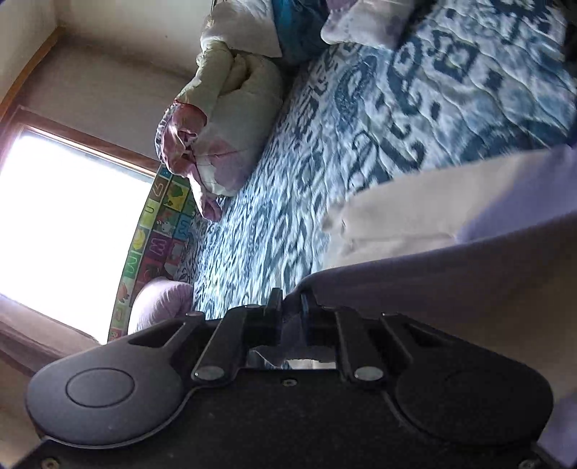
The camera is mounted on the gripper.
### Does the point at (395, 160) fall at a range of less than 20 in from the camera? Reply YES or NO.
YES

### Which of these is closer to the viewer: the point at (474, 135) or the point at (161, 102)?
The point at (474, 135)

### How far does the camera sit from the point at (279, 13)?
Approximately 28.6 in

### Tell me the distance between the camera and the point at (201, 83).
Approximately 29.8 in

### farther from camera: the point at (383, 48) than the point at (190, 46)? Reply YES or NO.
NO

### Compute the norm of the vector from the point at (395, 160) to the point at (383, 48).
Approximately 10.7 in

### Give me the direct distance from the point at (474, 135) to the point at (161, 102).
Approximately 79.3 in

